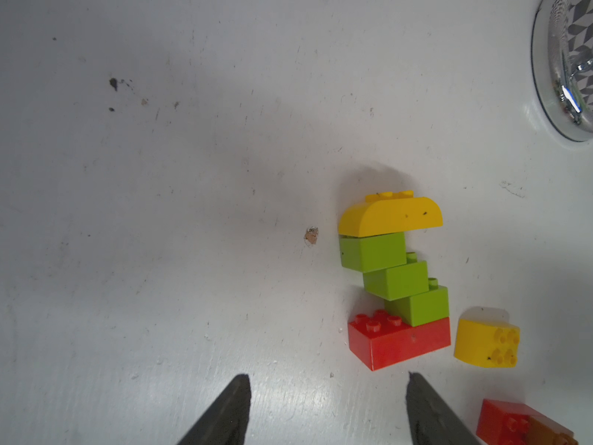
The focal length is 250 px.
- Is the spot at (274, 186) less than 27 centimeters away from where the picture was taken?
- yes
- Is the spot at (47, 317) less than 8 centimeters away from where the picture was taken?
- no
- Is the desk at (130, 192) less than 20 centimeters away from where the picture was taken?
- yes
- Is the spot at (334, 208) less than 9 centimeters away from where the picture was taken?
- no
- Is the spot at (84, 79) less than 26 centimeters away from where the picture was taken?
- yes
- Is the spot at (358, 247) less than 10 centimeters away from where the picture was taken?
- no
